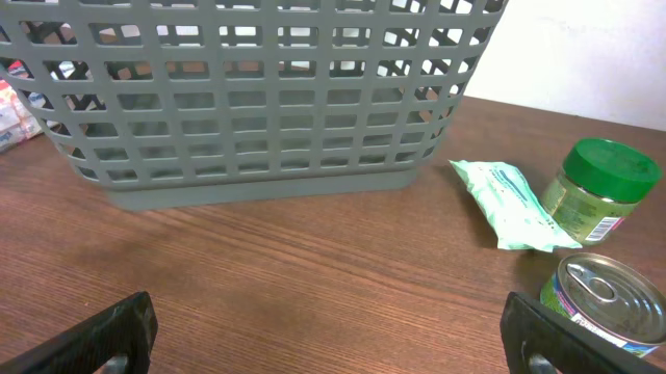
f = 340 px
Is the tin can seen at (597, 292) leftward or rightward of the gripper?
Should be right.

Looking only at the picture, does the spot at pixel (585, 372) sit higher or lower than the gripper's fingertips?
In the picture, the spot at pixel (585, 372) appears lower than the gripper's fingertips.

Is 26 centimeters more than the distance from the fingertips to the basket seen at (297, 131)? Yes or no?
Yes.

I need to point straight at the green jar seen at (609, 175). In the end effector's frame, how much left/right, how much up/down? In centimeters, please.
To center the green jar seen at (609, 175) on the tool axis, the gripper moves 23.1 centimeters to the right and 3.6 centimeters down.

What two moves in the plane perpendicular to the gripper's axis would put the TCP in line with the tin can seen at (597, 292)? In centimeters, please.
The alignment correction needed for the tin can seen at (597, 292) in the tool frame is 19.8 centimeters to the right and 10.4 centimeters down.

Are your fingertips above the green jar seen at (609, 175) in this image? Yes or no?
No.

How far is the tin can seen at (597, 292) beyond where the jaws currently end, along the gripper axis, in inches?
4.8 inches or so.

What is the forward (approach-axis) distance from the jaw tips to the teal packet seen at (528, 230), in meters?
0.186 meters or so.

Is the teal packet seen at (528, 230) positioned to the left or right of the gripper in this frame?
Right, no doubt.

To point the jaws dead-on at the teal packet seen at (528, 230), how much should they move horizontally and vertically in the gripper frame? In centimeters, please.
Move 17.6 centimeters to the right and 8.9 centimeters down.

